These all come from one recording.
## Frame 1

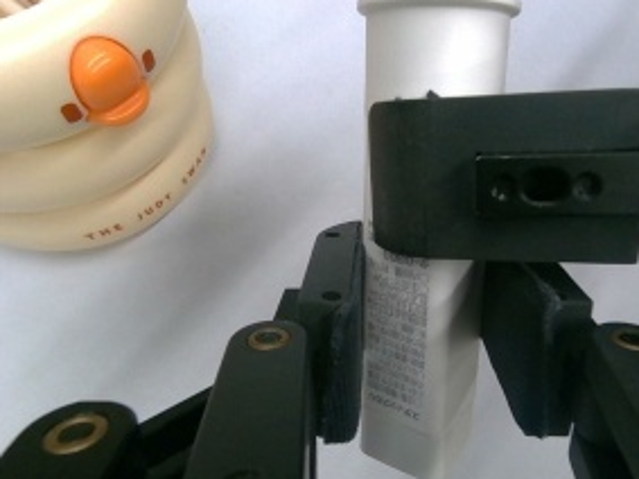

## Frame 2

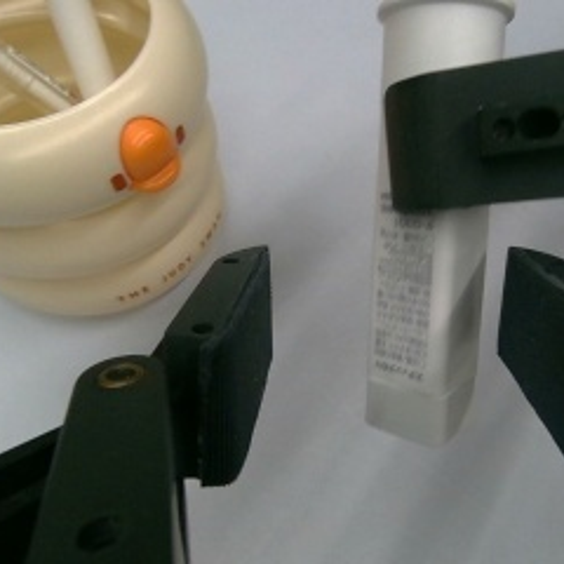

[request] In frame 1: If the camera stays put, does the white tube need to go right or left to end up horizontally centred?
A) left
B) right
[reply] A) left
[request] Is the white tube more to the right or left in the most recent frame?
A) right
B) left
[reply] B) left
